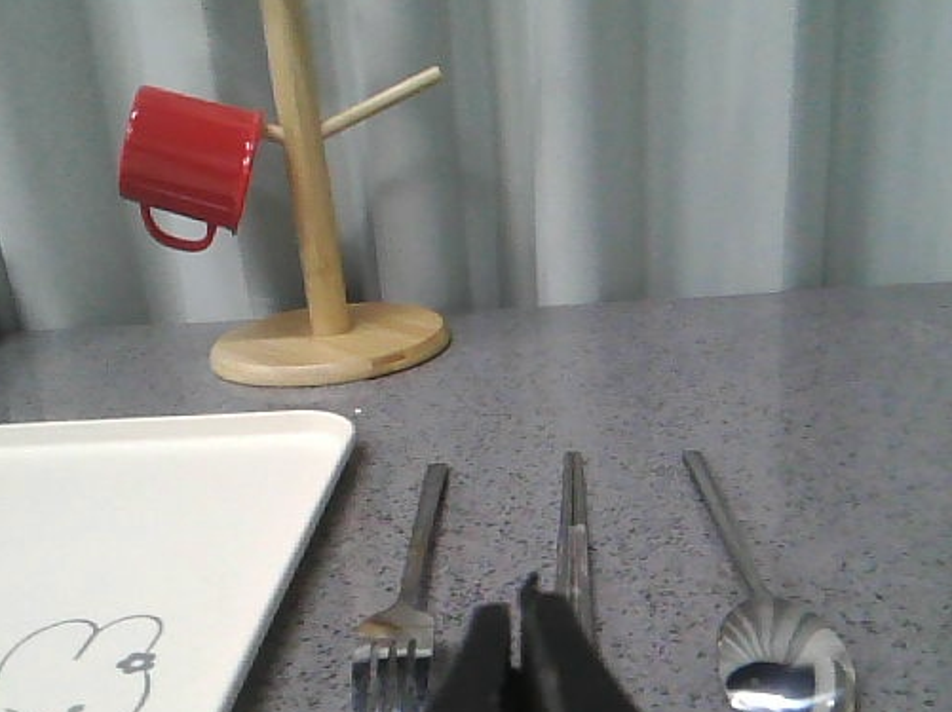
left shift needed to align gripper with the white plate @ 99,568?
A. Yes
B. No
A
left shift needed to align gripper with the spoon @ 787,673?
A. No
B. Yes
A
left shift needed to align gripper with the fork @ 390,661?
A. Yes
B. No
A
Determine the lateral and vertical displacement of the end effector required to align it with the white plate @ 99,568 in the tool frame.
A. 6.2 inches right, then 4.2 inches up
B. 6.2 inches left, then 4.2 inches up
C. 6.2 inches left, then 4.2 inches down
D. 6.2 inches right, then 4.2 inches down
C
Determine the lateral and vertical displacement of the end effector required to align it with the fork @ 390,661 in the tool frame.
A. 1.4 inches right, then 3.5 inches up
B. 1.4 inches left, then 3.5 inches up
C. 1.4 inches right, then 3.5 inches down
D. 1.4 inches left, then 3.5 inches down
D
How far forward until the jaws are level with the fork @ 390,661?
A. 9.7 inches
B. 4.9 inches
B
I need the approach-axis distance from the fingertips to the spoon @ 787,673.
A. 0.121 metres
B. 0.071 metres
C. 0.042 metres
A
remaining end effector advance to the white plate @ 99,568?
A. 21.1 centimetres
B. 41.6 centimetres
A
